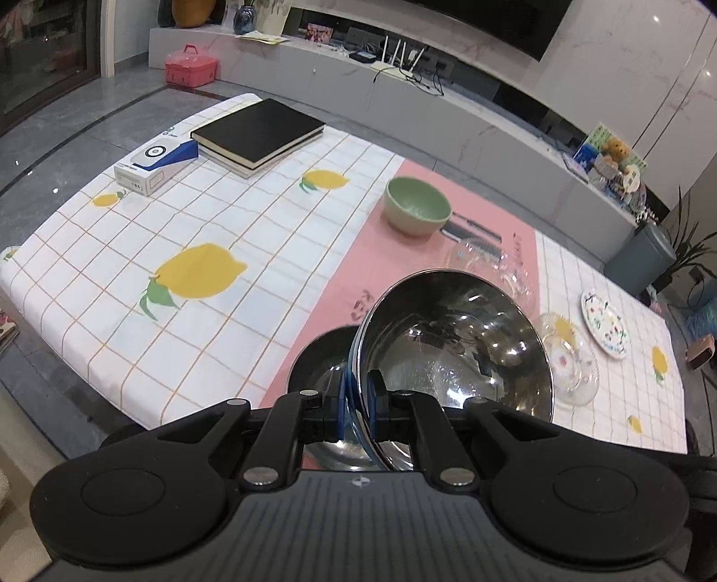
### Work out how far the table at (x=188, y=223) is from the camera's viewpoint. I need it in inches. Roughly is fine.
14in.

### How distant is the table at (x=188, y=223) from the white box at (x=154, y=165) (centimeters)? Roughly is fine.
11cm.

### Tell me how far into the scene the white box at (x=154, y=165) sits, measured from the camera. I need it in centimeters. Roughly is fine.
36cm.

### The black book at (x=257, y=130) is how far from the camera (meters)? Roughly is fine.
0.48m.

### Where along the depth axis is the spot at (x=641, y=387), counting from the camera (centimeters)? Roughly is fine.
43cm.

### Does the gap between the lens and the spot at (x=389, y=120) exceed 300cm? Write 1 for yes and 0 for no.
0

